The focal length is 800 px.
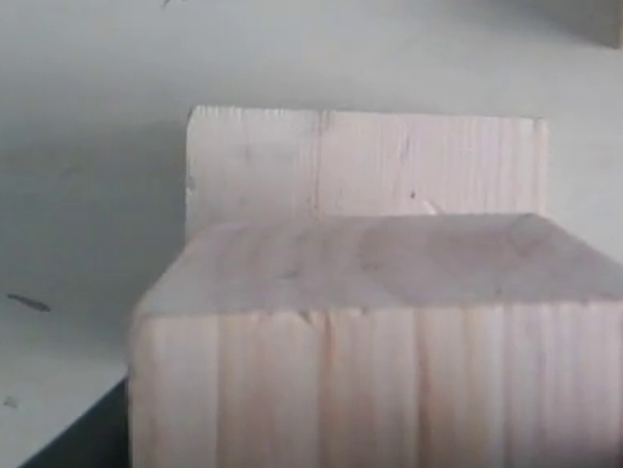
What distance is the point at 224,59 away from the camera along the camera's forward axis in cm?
25.2

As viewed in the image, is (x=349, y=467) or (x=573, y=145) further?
(x=573, y=145)

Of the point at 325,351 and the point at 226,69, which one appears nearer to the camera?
the point at 325,351

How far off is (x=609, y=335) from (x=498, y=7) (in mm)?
182

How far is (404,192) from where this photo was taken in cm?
17.3

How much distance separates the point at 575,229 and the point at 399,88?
7.2 cm

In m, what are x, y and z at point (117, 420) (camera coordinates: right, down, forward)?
(-0.023, 0.022, 0.098)

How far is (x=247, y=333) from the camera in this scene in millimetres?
84

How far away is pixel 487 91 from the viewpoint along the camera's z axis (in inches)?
9.69

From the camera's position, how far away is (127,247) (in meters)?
0.261

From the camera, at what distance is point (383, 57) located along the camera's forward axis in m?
0.248

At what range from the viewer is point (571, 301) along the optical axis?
84 millimetres

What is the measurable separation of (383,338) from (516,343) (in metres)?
0.014

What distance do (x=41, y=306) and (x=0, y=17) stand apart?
0.091 metres

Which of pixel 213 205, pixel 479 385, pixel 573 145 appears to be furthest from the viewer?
pixel 573 145

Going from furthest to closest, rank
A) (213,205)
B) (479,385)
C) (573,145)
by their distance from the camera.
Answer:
1. (573,145)
2. (213,205)
3. (479,385)

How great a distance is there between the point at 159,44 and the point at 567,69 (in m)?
0.128

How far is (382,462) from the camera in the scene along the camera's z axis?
0.275ft

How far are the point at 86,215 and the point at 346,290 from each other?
0.606ft

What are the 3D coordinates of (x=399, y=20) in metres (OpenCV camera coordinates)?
(0.028, -0.067, 0.246)

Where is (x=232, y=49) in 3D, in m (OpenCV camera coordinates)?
(-0.025, -0.058, 0.252)

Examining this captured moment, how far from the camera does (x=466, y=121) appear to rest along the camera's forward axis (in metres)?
0.171
